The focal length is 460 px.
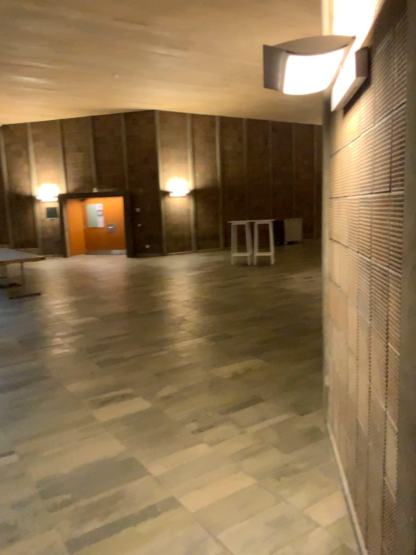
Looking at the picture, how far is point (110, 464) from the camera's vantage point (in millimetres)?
2822

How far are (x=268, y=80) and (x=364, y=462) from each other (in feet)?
5.60

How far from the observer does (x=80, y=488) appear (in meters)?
2.59

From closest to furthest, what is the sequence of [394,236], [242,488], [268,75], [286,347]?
1. [394,236]
2. [268,75]
3. [242,488]
4. [286,347]

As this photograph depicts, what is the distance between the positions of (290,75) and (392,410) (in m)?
1.45

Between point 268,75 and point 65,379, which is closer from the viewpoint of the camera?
point 268,75

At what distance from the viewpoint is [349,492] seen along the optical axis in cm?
230

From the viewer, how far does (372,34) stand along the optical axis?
1628 mm

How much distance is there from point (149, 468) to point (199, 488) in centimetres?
37

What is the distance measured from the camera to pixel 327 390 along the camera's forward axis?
9.99ft

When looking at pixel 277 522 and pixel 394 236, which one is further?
pixel 277 522

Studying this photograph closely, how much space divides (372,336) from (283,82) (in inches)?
46.9

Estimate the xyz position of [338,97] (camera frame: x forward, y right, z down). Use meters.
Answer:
(2.14, 0.60, -0.83)

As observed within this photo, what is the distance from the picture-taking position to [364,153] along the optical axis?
181cm

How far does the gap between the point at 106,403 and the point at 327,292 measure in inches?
78.8

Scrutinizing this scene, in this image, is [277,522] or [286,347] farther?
[286,347]

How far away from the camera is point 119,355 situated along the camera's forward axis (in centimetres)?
485

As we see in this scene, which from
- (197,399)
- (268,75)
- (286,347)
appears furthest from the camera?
(286,347)

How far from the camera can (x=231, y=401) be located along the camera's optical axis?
12.0ft

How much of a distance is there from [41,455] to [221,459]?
3.82 feet

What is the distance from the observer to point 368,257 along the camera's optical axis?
1.76m

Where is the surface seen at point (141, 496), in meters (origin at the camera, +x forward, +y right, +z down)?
(2.50, -0.37, 1.20)

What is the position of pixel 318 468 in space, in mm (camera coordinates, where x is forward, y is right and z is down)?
(2680, 641, 1124)
